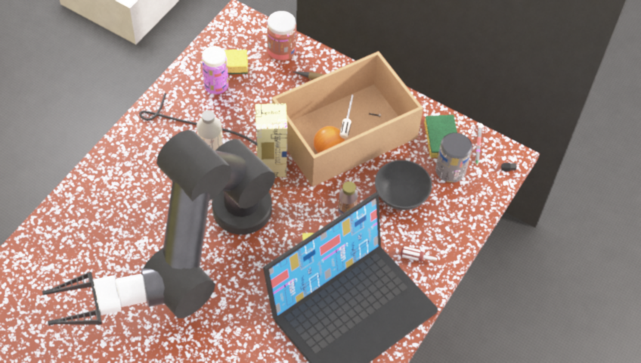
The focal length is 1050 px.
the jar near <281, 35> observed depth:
2.64 m.
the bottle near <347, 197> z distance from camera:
2.40 m.
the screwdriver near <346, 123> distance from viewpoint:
2.51 m.
